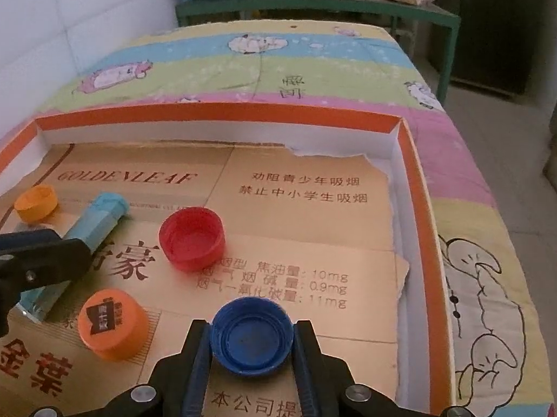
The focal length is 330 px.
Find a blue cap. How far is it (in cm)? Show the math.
Location: (252, 330)
Endpoints: (252, 297), (252, 376)
Span in the image = 376 - 297 = 79 px
Actual span ~ 3.0 cm
Depth = focal length * actual span / span in the image = 330 * 3.0 / 79 = 12.5 cm
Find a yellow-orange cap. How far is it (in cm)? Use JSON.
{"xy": [111, 321], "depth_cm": 12.5}
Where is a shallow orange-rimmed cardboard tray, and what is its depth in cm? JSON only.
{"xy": [36, 142], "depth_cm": 24.3}
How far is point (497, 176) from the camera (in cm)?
99.2
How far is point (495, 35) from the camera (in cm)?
122.4
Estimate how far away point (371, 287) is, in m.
0.142
